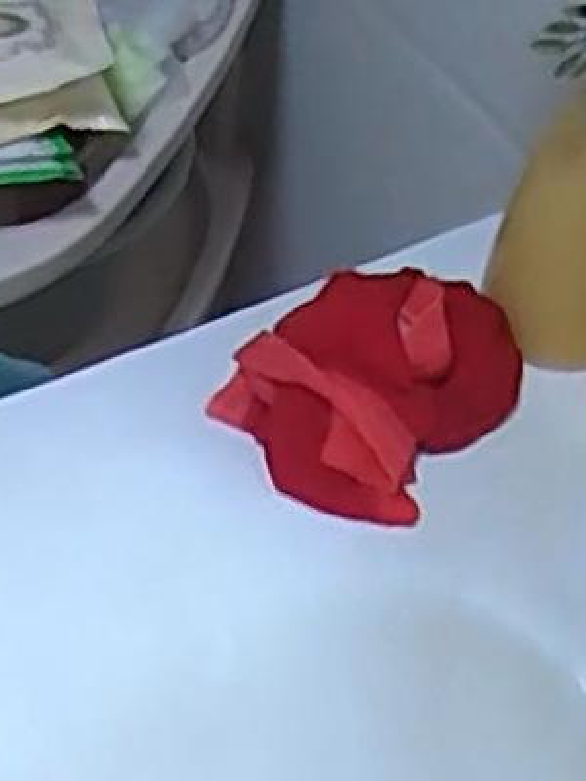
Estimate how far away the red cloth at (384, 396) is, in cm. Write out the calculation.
Opposite edges: (467, 282), (280, 493)
True size ~ 12.2 cm
Apparent size = sqrt((467 - 280)**2 + (493 - 282)**2) = 282 px
Focal length ~ 1360 px
Distance = focal length * true size / apparent size = 1360 * 12.2 / 282 = 58.8 cm
